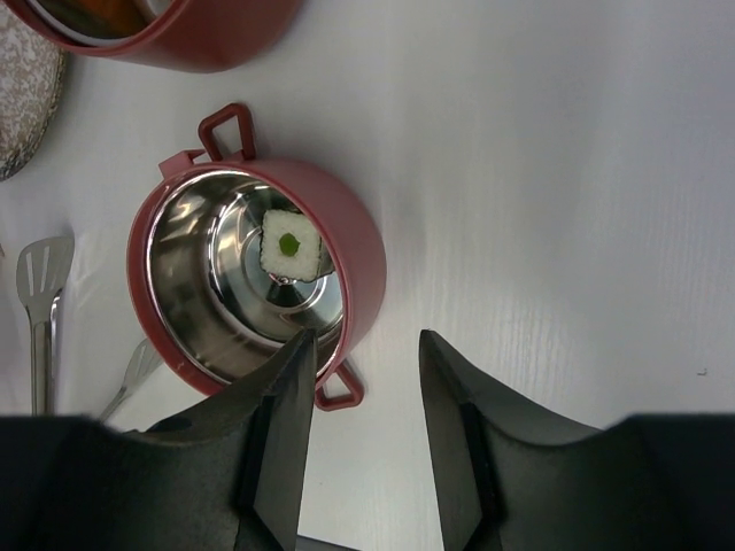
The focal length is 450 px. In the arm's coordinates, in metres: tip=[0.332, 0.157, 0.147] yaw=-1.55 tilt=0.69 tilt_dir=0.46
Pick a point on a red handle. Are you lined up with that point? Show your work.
Red handle: pixel (348, 401)
Spot straight below the gripper: (443, 259)
Offset right in the picture ≈ -0.064 m
Offset up in the picture ≈ -0.107 m
Picture right, in the arm's axes = (cos(yaw), sin(yaw)) = (cos(-1.55), sin(-1.55)) = (0.021, -1.000)
Picture up, in the arm's axes = (-sin(yaw), cos(yaw)) = (1.000, 0.021)
Move = offset right × picture right + offset up × picture up = -0.064 × (0.021, -1.000) + (-0.107) × (1.000, 0.021) = (-0.108, 0.062) m
Target = tip + move = (0.332, 0.157) + (-0.108, 0.062) = (0.224, 0.219) m
Length of the move = √((-0.108)² + 0.062²) = 0.125 m
Lined up (within 0.02 m)? 0.125 ≥ 0.02, so no
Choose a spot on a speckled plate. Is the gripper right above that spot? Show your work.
Speckled plate: pixel (31, 63)
Spot straight below the gripper: (443, 259)
Offset right in the picture ≈ -0.301 m
Offset up in the picture ≈ 0.130 m
Picture right, in the arm's axes = (cos(yaw), sin(yaw)) = (cos(-1.55), sin(-1.55)) = (0.021, -1.000)
Picture up, in the arm's axes = (-sin(yaw), cos(yaw)) = (1.000, 0.021)
Move = offset right × picture right + offset up × picture up = -0.301 × (0.021, -1.000) + 0.130 × (1.000, 0.021) = (0.124, 0.304) m
Target = tip + move = (0.332, 0.157) + (0.124, 0.304) = (0.456, 0.461) m
Length of the move = √(0.124² + 0.304²) = 0.328 m
Lined up (within 0.02 m)? 0.328 ≥ 0.02, so no
